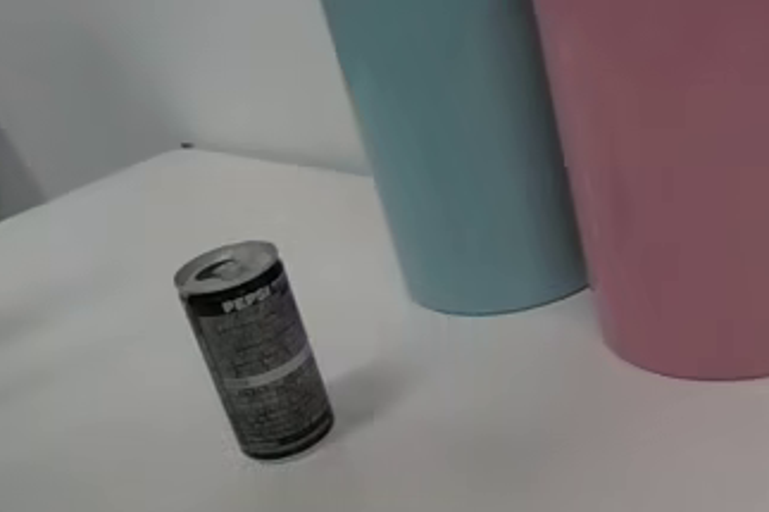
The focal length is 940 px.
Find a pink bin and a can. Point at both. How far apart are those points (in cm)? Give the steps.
Pink bin: at (713, 84), depth: about 39.1 cm
Can: at (244, 310), depth: about 44.2 cm
Difference in the image plane: about 22.9 cm
Depth difference = 44.2 - 39.1 = 5.1 cm
Distance = sqrt(difference in the image plane^2 + depth difference^2) = sqrt(22.9^2 + 5.1^2) = 23.5 cm
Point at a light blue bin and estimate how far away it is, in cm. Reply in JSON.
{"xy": [439, 51], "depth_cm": 49.7}
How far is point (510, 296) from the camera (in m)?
0.567
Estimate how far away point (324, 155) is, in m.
0.907
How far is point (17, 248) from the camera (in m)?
0.894
